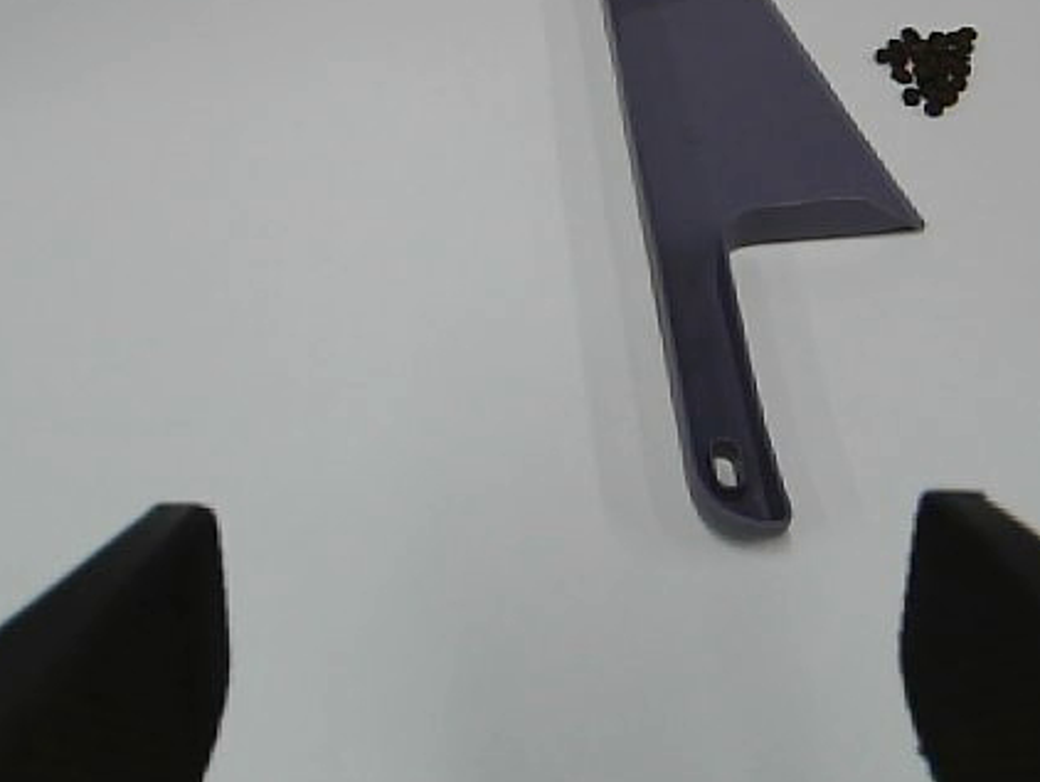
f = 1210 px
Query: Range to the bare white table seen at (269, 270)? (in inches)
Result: About 19.3 in.
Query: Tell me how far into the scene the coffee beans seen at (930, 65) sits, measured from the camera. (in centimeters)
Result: About 56.6 cm.
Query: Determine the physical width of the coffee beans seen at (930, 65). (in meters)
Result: About 0.036 m.
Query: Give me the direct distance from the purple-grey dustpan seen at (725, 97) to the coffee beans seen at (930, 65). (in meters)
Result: About 0.099 m.
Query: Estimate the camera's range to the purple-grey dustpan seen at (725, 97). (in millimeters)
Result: About 551 mm.
